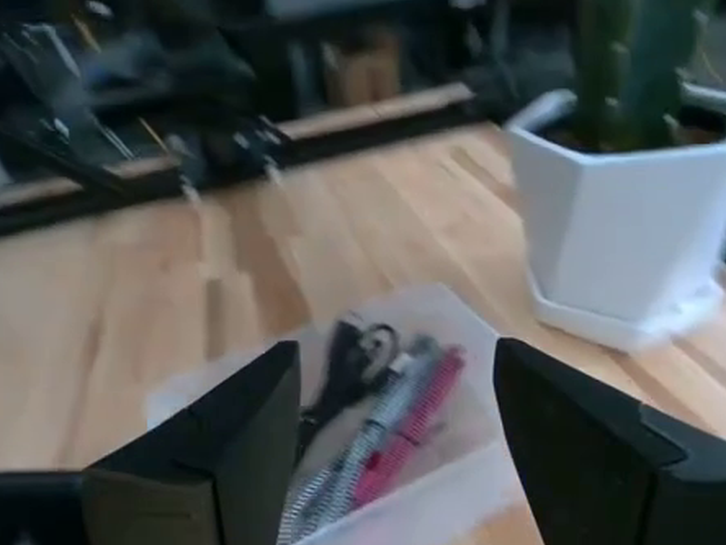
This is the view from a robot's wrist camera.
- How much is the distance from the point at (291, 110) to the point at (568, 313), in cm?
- 81.9 cm
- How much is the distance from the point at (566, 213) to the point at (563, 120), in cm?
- 8.8 cm
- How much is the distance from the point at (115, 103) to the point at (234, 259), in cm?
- 59.6 cm
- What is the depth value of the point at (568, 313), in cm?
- 37.2 cm
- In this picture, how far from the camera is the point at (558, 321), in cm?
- 38.3 cm
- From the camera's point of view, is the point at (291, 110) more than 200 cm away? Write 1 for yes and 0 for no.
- 0
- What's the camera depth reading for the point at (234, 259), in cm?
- 53.8 cm
